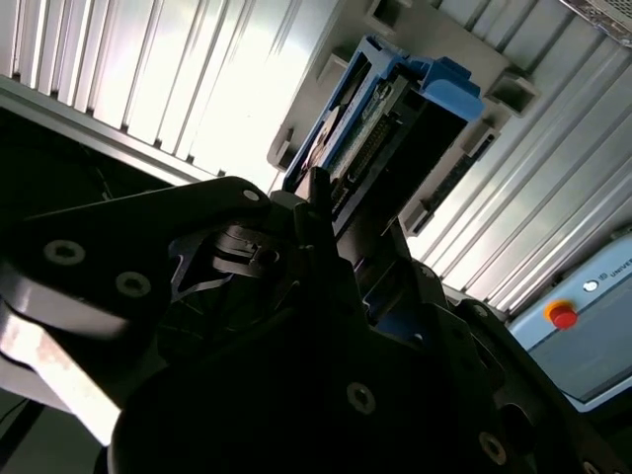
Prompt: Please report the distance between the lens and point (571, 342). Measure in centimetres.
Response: about 53 centimetres

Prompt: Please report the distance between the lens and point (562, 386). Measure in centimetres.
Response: about 58 centimetres

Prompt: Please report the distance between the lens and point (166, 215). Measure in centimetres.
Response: about 9 centimetres

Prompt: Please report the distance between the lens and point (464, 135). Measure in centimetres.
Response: about 42 centimetres

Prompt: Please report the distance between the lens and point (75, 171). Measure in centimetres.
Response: about 136 centimetres

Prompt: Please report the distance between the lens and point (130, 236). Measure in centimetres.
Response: about 8 centimetres

